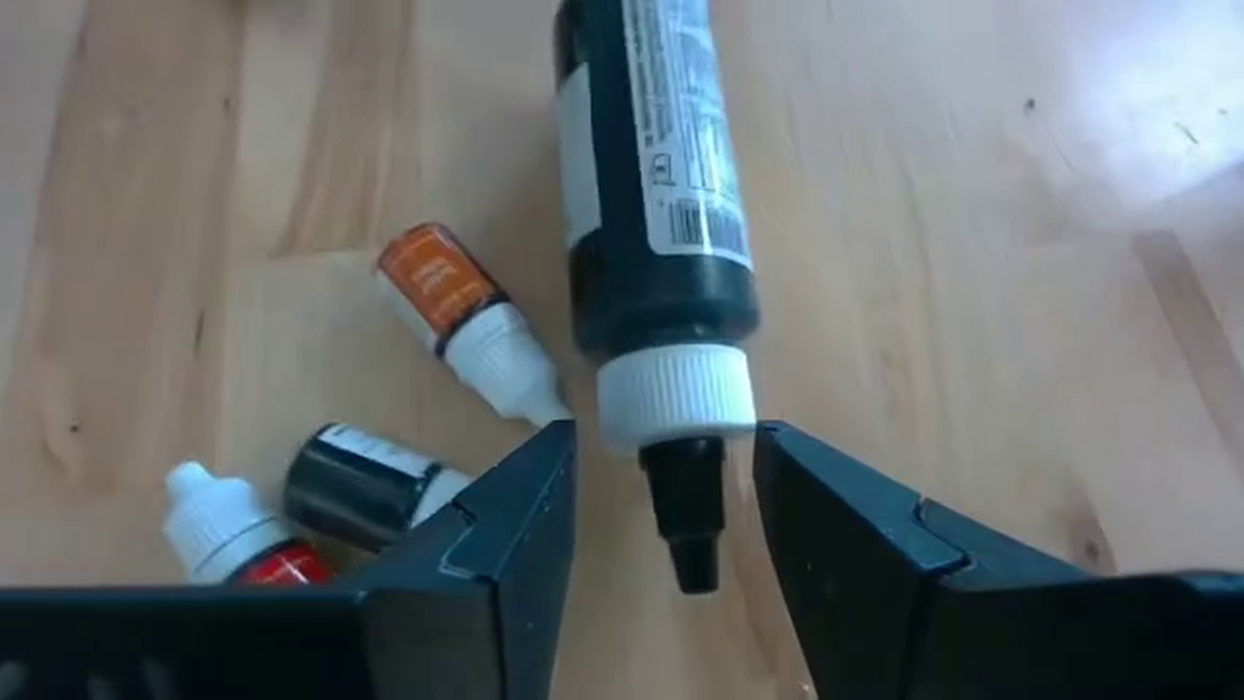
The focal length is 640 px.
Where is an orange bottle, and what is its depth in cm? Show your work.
Location: (457, 310)
Edges: (444, 362), (510, 302)
Size in the image = sqrt((510 - 444)^2 + (362 - 302)^2) = 89 px
Physical size: about 1.7 cm
Distance = focal length * physical size / size in the image = 640 * 1.7 / 89 = 12.2 cm
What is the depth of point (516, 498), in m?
0.077
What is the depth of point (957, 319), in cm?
13.8
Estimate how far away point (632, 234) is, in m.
0.099
